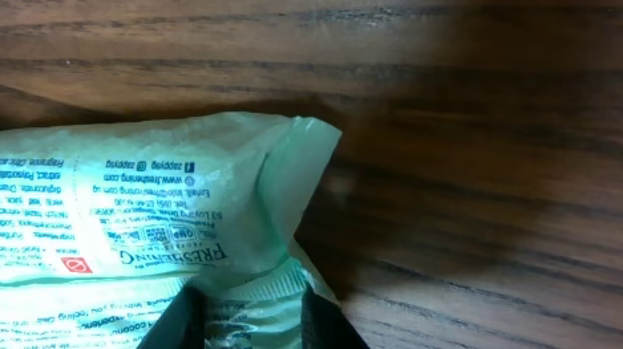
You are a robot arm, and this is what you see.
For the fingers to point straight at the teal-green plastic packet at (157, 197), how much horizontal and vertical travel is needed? Shift it 19 millimeters to the left and 32 millimeters up.
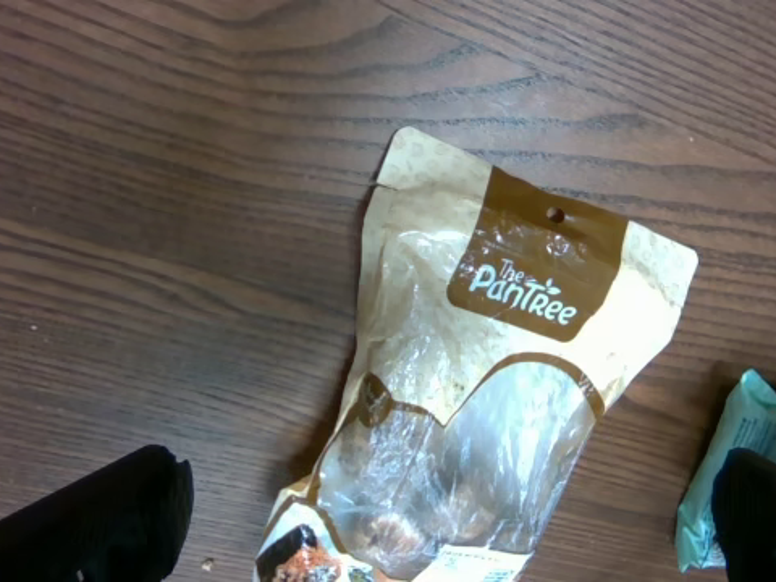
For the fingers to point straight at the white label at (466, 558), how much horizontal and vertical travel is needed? Shift it 16 millimeters to the right and 146 millimeters down.
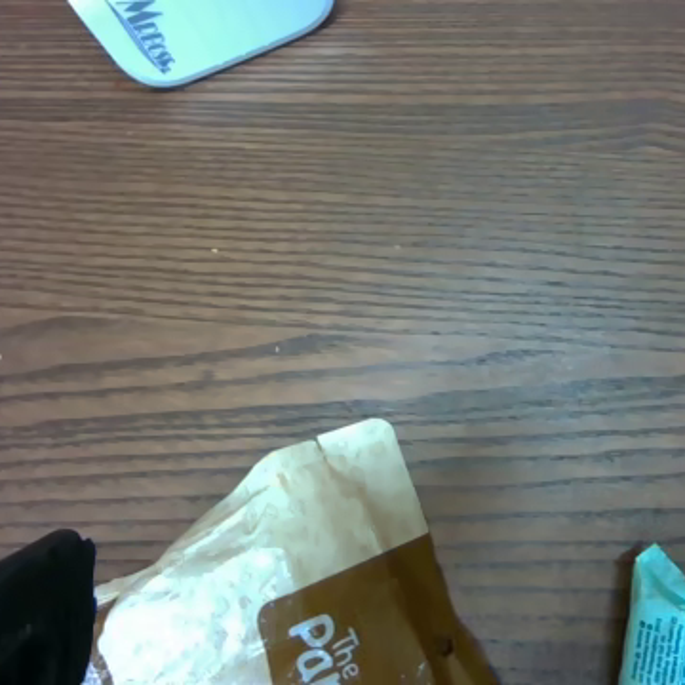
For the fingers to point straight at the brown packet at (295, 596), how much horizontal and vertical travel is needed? Shift it 40 millimeters to the left and 81 millimeters down.
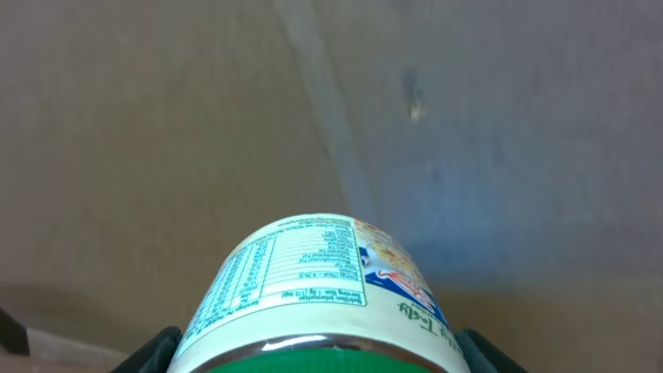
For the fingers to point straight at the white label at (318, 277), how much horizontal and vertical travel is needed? Shift it 3 millimeters to the left and 25 millimeters up.
